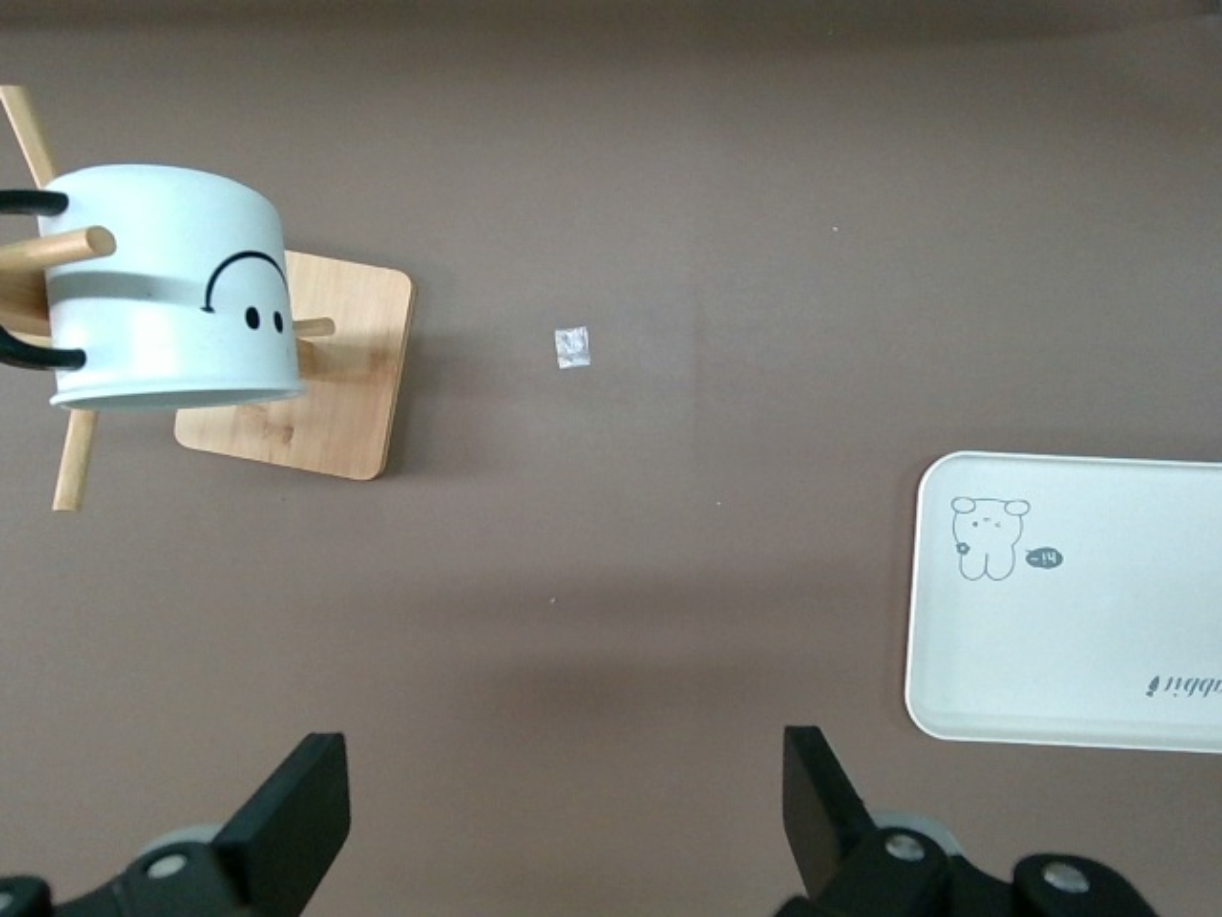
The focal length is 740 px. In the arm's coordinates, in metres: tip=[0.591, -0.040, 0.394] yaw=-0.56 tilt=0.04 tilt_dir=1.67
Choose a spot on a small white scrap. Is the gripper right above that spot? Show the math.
Small white scrap: pixel (569, 344)
Spot straight below the gripper: (618, 520)
Error right in the image ≈ -0.035 m
Error up in the image ≈ 0.134 m
Image right, in the arm's axes = (cos(yaw), sin(yaw)) = (cos(-0.56), sin(-0.56)) = (0.847, -0.531)
Image up, in the arm's axes = (-sin(yaw), cos(yaw)) = (0.531, 0.847)
Move = error right × image right + error up × image up = -0.035 × (0.847, -0.531) + 0.134 × (0.531, 0.847) = (0.042, 0.132) m
New position = tip + move = (0.591, -0.040) + (0.042, 0.132) = (0.633, 0.092) m
Length of the move = √(0.042² + 0.132²) = 0.139 m
Lined up (within 0.02 m)? 0.139 ≥ 0.02, so no
